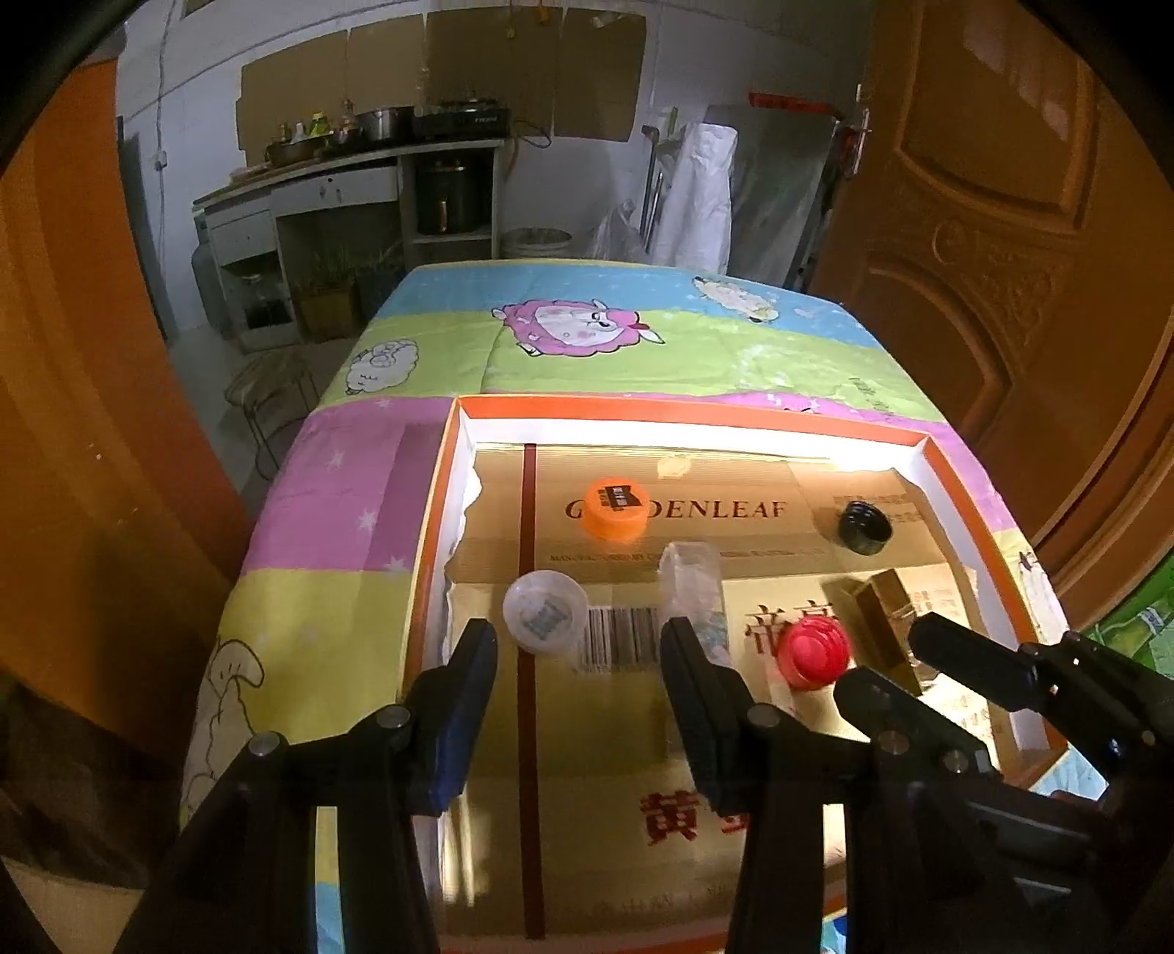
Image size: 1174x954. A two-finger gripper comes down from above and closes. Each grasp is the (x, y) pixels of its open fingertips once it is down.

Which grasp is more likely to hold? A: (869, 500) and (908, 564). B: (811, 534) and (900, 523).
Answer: B

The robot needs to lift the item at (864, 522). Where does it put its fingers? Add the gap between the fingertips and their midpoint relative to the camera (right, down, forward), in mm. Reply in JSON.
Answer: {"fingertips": [[826, 502], [896, 563]], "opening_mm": 52, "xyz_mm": [150, 10, 208]}

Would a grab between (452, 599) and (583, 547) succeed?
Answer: No

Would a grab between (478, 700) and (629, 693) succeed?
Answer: No

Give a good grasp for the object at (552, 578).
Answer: [[479, 619], [613, 620]]

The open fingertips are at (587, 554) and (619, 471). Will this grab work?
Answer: Yes

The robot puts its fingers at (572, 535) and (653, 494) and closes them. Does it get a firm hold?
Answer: Yes

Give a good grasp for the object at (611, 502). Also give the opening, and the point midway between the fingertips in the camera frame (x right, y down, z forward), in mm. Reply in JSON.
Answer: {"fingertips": [[559, 503], [669, 523]], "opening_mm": 51, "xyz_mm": [15, 0, 205]}

